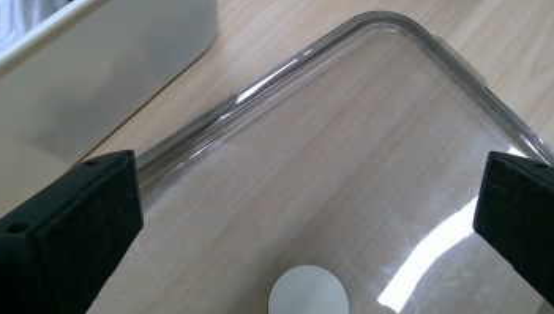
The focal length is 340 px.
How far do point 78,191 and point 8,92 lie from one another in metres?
0.068

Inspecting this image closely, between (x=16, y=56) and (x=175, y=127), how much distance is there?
3.16 inches

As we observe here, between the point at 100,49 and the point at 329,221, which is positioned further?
the point at 329,221

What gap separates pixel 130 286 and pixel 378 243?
0.113 m

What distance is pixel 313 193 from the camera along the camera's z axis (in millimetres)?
166

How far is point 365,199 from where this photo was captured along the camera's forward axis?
6.52 inches

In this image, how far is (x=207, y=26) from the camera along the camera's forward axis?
0.173 metres

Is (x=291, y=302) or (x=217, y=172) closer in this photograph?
(x=291, y=302)

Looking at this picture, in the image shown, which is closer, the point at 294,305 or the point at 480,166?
the point at 294,305

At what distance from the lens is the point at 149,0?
129 mm

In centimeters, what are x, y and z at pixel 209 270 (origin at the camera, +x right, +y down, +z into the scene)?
(-3.0, 5.1, 15.2)

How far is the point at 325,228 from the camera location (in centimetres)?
16.0

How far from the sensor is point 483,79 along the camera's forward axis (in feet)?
0.633

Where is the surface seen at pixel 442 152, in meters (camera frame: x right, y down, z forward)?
(0.086, -0.002, 0.176)

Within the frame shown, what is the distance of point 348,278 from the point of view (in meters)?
0.153

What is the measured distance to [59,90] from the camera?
0.409ft

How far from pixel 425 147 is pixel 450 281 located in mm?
66
